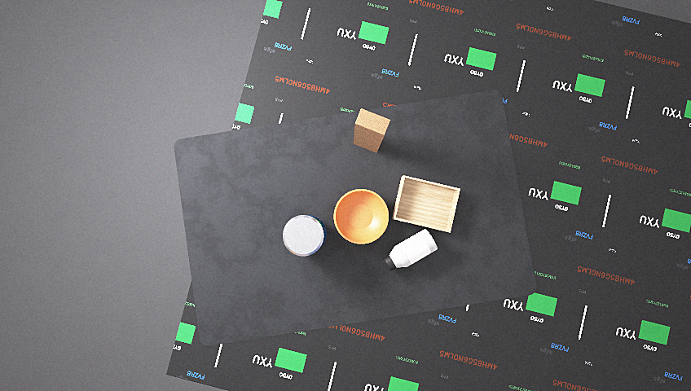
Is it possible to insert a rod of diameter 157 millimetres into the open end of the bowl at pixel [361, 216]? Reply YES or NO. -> NO.
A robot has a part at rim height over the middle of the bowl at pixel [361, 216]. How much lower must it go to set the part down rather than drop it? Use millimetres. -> 32
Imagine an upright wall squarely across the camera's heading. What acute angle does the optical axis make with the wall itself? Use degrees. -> 3
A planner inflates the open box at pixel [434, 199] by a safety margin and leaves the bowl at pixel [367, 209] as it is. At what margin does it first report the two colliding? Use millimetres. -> 10
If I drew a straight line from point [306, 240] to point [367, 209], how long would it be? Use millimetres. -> 166
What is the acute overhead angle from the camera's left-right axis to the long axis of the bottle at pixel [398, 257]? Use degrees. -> 30
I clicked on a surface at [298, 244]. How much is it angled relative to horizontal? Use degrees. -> 0
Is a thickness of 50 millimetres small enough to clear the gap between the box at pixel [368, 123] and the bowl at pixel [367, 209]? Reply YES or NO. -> YES.
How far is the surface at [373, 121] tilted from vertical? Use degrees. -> 90
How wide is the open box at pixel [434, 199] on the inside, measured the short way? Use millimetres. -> 82
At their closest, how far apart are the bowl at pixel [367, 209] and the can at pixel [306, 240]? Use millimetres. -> 21
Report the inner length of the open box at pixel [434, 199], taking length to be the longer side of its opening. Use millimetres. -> 109
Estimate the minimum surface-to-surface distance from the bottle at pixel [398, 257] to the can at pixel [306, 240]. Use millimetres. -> 121
